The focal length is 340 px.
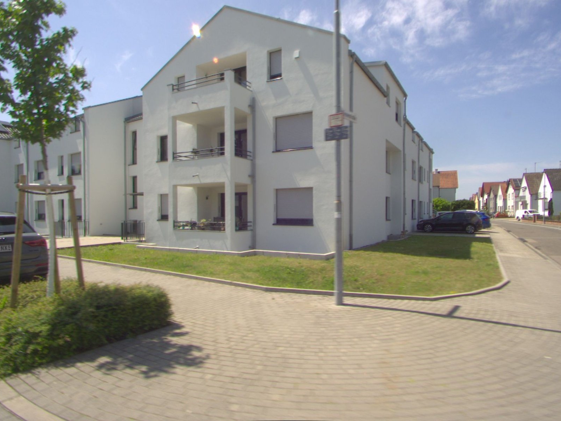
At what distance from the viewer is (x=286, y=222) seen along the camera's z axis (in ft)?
46.8

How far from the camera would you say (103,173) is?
72.9ft

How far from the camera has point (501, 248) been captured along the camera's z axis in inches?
558

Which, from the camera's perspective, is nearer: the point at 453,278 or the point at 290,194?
the point at 453,278

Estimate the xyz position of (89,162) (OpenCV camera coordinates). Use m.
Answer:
(-11.73, -2.85, 21.58)

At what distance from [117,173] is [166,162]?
7.33 m

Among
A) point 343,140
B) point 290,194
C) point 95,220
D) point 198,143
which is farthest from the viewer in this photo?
point 95,220

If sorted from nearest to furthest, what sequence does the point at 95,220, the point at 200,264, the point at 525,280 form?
1. the point at 525,280
2. the point at 200,264
3. the point at 95,220

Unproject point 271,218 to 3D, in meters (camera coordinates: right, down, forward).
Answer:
(-0.38, 0.34, 14.34)

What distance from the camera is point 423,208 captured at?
29.9 metres

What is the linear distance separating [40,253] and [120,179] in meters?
17.6

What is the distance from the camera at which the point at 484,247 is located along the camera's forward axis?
1385cm

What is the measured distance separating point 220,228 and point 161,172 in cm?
478

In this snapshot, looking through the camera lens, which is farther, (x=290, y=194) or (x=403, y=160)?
(x=403, y=160)

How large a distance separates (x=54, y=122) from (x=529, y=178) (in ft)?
266

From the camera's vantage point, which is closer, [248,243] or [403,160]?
[248,243]

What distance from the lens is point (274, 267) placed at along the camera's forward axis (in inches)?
402

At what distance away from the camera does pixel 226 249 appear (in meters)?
13.6

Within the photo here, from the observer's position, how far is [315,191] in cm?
1331

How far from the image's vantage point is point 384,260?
424 inches

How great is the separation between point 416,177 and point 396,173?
5.46 m

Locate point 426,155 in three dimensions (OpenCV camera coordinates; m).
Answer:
(13.27, -4.82, 31.09)

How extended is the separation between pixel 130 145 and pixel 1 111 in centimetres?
2009
